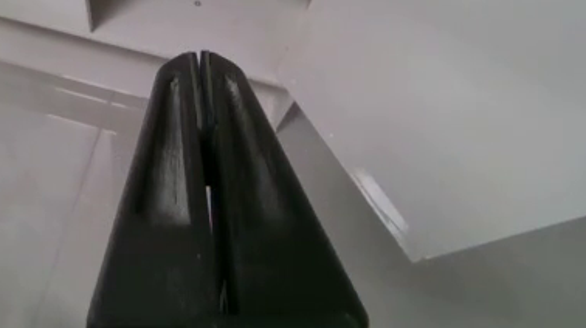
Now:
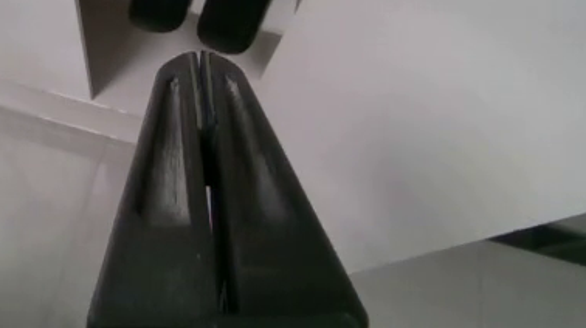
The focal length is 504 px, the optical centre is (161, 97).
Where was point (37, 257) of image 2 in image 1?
[24, 240]
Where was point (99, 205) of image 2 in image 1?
[102, 175]
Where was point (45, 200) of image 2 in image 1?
[35, 169]
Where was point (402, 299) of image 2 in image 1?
[491, 290]
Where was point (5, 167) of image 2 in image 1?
out of view
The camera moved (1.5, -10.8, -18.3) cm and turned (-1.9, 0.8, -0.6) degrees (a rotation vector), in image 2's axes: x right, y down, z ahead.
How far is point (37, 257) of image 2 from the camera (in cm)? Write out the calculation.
In image 1: (24, 240)
Lens distortion: small
Corrected for the turn = (24, 240) rotated by (1.9, -0.8, 0.6) degrees = (16, 221)
Disparity in y = 221 - 257 = -36 px
Pixels from centre = 221 - 97 = 124 px
Depth = (focal length × move down - pixels from centre × move ahead) / disparity = (504 × (-10.8) - 124 × (-18.3)) / (-36) = (-5443.2 - (-2269.2)) / (-36) = -3174 / (-36) = 88.2 cm
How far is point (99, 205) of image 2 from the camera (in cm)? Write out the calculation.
In image 1: (102, 175)
Lens distortion: small
Corrected for the turn = (102, 175) rotated by (1.9, -0.8, 0.6) degrees = (94, 157)
Disparity in y = 157 - 205 = -48 px
Pixels from centre = 157 - 97 = 60 px
Depth = (focal length × move down - pixels from centre × move ahead) / disparity = (504 × (-10.8) - 60 × (-18.3)) / (-48) = (-5443.2 - (-1098)) / (-48) = -4345.2 / (-48) = 90.5 cm
